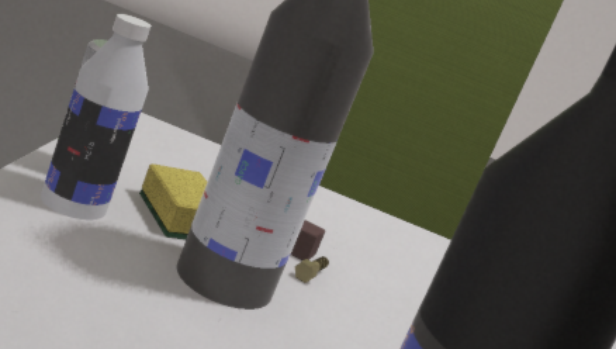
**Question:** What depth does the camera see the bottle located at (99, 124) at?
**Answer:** The depth is 68.2 cm.

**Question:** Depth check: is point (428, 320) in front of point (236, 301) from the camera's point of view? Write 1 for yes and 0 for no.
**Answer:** 1

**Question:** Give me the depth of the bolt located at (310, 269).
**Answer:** It's 76.3 cm away.

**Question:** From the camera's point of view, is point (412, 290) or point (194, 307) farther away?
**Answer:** Point (412, 290) is the farther one.

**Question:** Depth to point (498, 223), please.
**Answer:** Somewhere near 36.6 cm.

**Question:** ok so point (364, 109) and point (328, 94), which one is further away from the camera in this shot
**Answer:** Point (364, 109), by depth.

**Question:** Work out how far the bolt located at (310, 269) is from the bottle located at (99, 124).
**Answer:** Around 23.6 cm, point to point.

